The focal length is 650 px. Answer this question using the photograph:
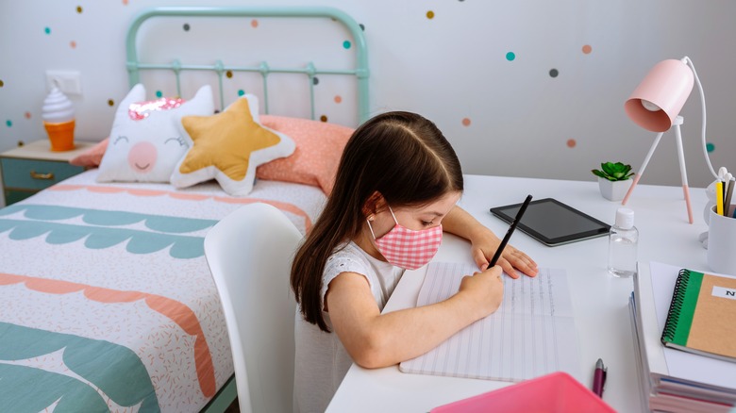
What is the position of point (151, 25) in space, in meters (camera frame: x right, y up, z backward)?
(-0.90, 0.75, -2.73)

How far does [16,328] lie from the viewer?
1.48 m

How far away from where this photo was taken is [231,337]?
1089 millimetres

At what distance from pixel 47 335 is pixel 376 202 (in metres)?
0.89

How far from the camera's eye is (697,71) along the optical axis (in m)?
2.15

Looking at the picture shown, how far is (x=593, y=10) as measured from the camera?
86.0 inches

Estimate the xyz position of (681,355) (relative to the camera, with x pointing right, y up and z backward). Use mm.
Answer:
(377, -180, -786)

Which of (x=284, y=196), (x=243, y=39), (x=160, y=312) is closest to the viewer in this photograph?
(x=160, y=312)

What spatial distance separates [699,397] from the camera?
2.43ft

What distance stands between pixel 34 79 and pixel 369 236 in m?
2.53

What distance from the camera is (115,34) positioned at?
2.79 m

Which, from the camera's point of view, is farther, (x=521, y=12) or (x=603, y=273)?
(x=521, y=12)

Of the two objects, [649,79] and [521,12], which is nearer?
[649,79]

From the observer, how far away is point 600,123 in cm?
229

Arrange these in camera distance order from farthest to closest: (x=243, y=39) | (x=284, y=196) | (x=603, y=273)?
(x=243, y=39)
(x=284, y=196)
(x=603, y=273)

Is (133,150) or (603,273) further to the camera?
(133,150)

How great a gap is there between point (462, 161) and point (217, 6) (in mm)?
1159

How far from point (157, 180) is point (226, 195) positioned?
1.07ft

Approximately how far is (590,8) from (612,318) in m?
1.50

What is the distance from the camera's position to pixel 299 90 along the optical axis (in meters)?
2.60

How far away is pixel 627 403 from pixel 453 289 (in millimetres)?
353

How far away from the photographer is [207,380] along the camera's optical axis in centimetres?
159

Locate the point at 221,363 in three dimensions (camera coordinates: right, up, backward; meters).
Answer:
(-0.37, -0.39, -1.64)
